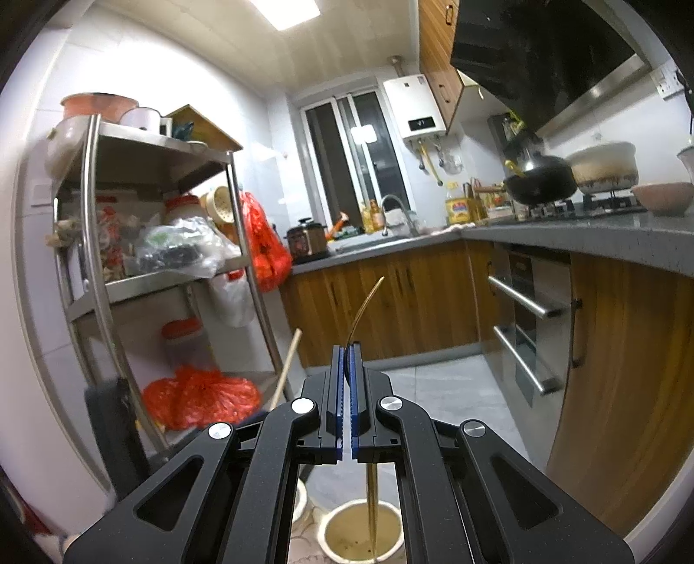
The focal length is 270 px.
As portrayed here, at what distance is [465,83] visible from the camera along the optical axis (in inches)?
38.68

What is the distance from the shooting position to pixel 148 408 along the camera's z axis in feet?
1.27

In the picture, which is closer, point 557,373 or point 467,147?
point 557,373

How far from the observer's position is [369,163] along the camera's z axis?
6.866ft

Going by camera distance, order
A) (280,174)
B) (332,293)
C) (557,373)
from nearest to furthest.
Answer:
(557,373) < (332,293) < (280,174)

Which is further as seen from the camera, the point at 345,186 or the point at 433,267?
the point at 345,186

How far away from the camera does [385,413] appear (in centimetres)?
7.8

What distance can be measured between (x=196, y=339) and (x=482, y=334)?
4.800ft

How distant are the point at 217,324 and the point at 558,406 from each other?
1296mm

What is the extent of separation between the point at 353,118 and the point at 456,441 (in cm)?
249.7

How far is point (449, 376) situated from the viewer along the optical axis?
1396 millimetres

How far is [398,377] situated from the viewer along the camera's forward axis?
1.57m

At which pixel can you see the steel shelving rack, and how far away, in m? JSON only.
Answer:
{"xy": [130, 282], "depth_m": 0.409}

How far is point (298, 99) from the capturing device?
1.97 metres

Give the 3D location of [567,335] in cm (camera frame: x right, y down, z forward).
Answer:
(47.4, 10.5, 42.7)

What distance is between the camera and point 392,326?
5.264 feet

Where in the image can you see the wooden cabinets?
(607, 369)

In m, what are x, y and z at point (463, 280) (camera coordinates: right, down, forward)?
(0.672, -0.038, 1.452)

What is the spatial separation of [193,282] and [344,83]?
208.5 cm
